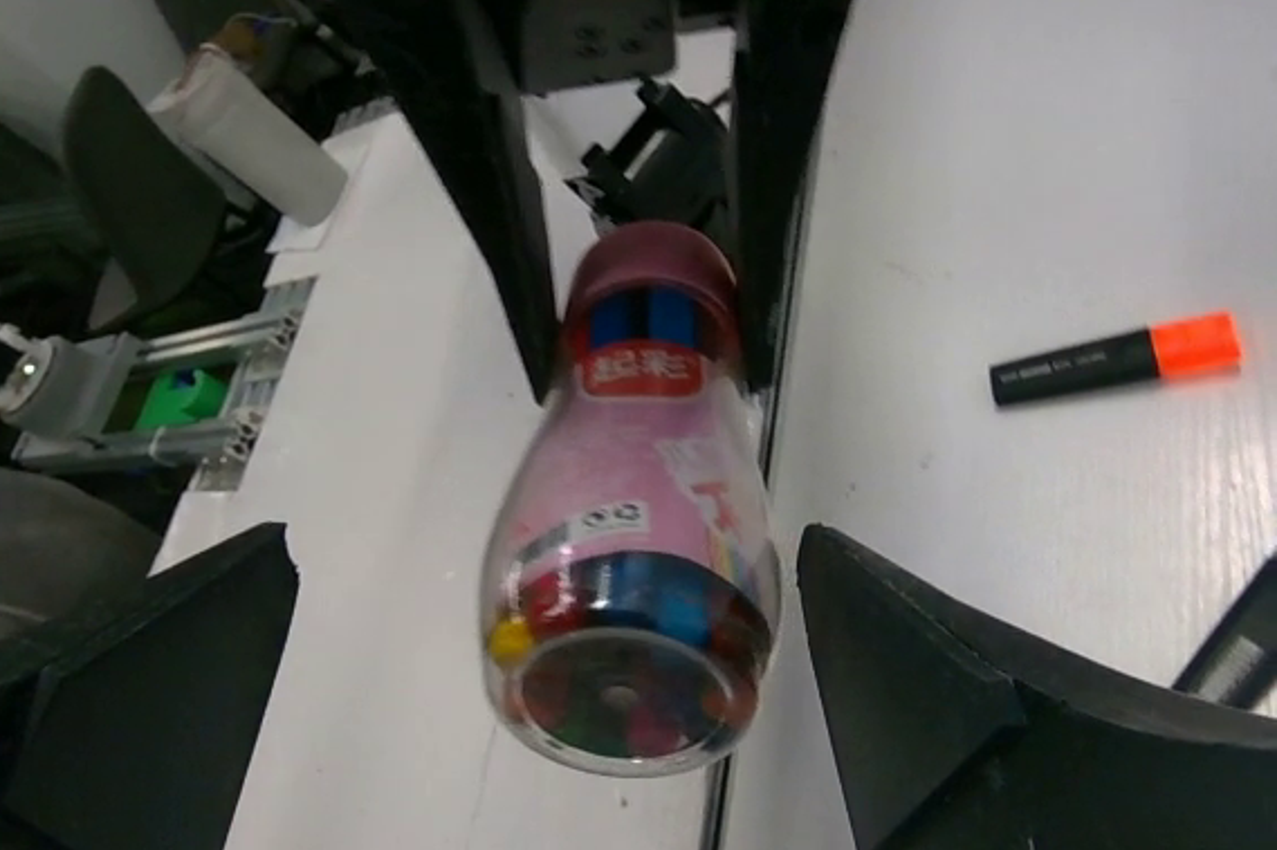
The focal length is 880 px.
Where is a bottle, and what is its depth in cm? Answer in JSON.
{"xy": [631, 561], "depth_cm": 12.0}
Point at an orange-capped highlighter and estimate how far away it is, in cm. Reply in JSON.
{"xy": [1179, 348], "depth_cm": 40.7}
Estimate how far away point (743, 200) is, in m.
0.173
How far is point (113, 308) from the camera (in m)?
2.230
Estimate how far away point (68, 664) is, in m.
0.086
